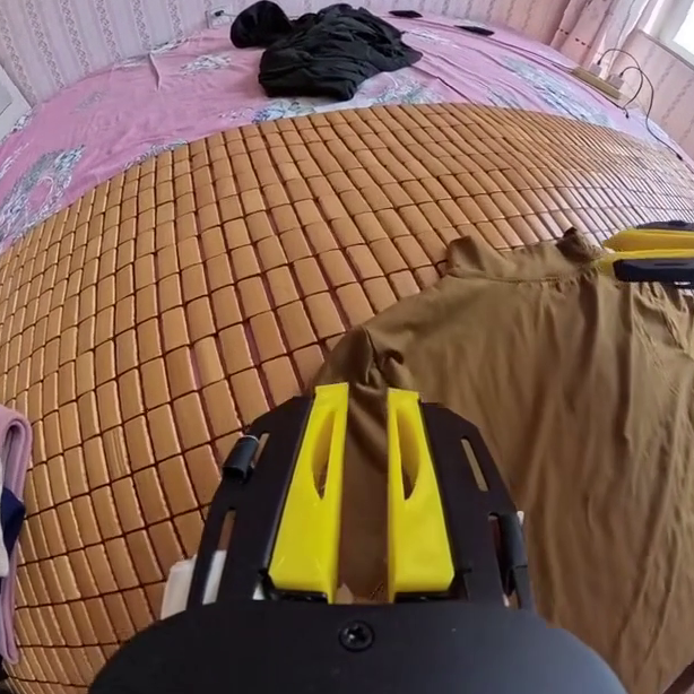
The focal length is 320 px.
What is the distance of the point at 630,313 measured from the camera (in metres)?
0.252

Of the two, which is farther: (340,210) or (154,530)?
(340,210)

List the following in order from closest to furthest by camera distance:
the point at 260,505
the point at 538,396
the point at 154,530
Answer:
the point at 260,505, the point at 154,530, the point at 538,396

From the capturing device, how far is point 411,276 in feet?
0.845

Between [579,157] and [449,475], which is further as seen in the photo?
[579,157]

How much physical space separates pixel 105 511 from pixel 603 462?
0.386 metres

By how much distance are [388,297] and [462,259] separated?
0.081 meters

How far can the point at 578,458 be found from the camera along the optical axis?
0.192 metres

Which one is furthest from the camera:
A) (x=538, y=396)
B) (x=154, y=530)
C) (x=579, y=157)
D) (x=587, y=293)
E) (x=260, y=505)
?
(x=579, y=157)

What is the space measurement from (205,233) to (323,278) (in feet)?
0.426

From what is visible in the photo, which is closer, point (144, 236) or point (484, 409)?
point (484, 409)

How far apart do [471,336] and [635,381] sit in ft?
0.599

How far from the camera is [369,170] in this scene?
1.062 feet

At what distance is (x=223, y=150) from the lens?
338mm

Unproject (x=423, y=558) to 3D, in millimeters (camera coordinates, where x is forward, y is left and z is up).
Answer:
(57, -16, -46)

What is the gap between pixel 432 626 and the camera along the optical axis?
1.57 inches

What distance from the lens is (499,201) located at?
0.312 m

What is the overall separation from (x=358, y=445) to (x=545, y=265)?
0.243 m

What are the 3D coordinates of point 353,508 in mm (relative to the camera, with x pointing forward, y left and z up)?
(183, -3, -101)

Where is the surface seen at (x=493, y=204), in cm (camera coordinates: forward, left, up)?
(30.8, -15.6, 16.0)

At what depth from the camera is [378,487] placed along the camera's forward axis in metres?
0.188

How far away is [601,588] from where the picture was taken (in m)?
0.144

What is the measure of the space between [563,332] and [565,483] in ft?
0.424
